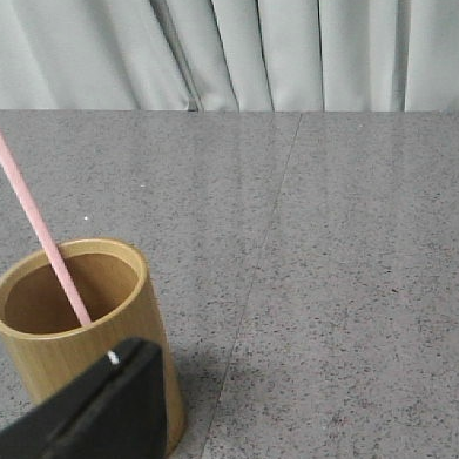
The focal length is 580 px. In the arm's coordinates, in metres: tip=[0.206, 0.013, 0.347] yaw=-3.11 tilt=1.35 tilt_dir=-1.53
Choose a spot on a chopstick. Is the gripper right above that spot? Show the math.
Chopstick: pixel (32, 213)
Going straight down, the gripper lands: below the image
Error right in the image ≈ -0.167 m
Error up in the image ≈ 0.194 m
Image right, in the arm's axes = (cos(yaw), sin(yaw)) = (cos(-3.11), sin(-3.11)) = (-1.000, -0.032)
Image up, in the arm's axes = (-sin(yaw), cos(yaw)) = (0.032, -1.000)
Move = error right · image right + error up · image up = -0.167 · (-1.000, -0.032) + 0.194 · (0.032, -1.000) = (0.173, -0.189) m
New position = tip + move = (0.206, 0.013) + (0.173, -0.189) = (0.379, -0.176) m
Length of the move = √(0.173² + (-0.189)²) = 0.256 m
Lined up (within 0.02 m)? 0.256 ≥ 0.02, so no
